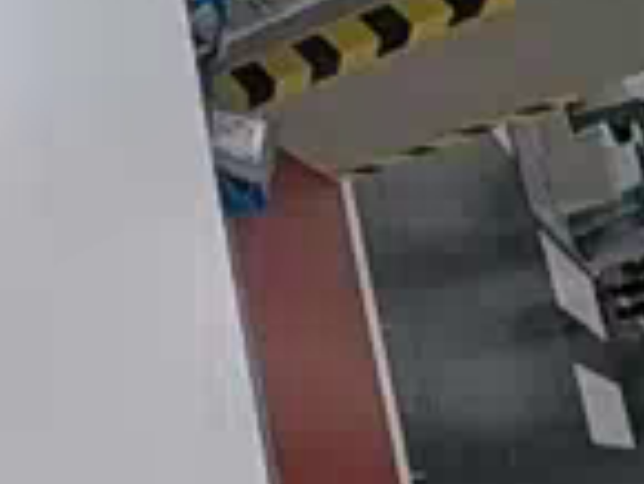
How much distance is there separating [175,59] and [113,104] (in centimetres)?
9.4

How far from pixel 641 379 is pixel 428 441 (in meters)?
6.639

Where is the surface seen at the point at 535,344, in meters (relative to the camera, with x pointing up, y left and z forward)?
(-0.596, -1.204, 5.649)

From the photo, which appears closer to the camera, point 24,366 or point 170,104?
point 24,366

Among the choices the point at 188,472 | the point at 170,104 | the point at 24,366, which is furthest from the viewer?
the point at 170,104

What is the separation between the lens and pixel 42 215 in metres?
0.441

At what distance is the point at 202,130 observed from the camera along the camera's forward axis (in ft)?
2.002

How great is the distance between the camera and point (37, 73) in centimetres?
47.5

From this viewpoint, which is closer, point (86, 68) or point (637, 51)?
point (86, 68)

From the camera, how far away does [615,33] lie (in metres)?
2.654

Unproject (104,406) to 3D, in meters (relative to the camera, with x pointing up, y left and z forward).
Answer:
(-0.077, 0.102, 0.437)

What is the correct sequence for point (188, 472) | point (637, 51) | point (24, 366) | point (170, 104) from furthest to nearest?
point (637, 51) > point (170, 104) > point (188, 472) > point (24, 366)

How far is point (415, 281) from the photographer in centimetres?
391.6

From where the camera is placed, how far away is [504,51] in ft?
8.689

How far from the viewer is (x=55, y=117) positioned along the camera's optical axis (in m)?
0.476

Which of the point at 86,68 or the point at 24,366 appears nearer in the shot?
the point at 24,366

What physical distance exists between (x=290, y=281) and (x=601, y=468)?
14.234 ft

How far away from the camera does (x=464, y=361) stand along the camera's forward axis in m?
4.203

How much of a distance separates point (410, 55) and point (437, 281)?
1798 millimetres

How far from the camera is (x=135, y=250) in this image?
0.503 meters

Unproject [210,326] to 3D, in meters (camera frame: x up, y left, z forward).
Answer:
(-0.049, 0.065, 0.549)

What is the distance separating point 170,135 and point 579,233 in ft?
26.384

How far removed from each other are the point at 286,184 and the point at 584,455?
3837 millimetres
